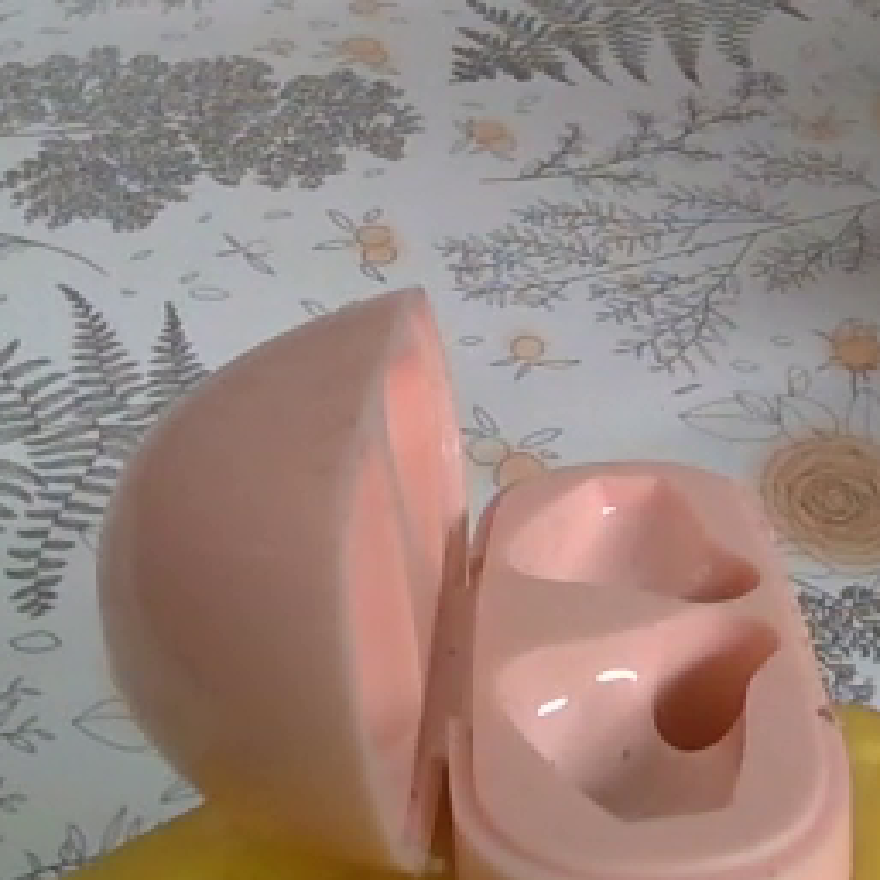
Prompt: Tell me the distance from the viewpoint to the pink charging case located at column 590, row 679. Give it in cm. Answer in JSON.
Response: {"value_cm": 7.5}

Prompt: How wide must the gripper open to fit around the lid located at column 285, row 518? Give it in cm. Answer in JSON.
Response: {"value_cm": 2.0}

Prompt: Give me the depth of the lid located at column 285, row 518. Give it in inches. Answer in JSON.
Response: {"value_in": 2.6}

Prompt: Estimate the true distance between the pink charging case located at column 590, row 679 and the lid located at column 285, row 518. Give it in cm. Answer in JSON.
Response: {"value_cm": 2.1}

